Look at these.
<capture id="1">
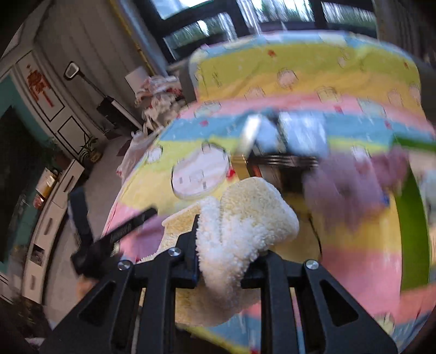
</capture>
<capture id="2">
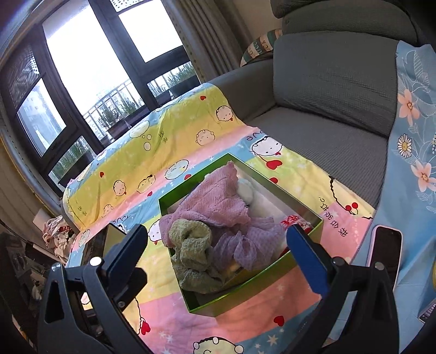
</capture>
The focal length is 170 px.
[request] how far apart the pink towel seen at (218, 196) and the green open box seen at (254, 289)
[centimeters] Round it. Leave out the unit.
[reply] 14
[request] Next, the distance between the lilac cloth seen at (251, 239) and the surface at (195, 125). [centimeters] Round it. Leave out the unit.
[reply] 55
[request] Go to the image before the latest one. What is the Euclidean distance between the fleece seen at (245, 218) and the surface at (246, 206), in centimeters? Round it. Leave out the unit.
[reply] 1
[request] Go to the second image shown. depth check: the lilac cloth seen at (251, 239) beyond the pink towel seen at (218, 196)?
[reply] No
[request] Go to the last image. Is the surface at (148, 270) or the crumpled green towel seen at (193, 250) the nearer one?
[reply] crumpled green towel seen at (193, 250)
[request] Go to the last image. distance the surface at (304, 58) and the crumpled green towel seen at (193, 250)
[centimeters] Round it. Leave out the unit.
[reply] 69
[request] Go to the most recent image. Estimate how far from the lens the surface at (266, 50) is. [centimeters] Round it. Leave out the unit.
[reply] 69
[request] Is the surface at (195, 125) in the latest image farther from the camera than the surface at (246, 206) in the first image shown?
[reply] Yes
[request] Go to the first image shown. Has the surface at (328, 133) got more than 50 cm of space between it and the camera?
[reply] No
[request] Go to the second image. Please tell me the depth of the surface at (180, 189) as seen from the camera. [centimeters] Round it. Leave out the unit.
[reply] 37
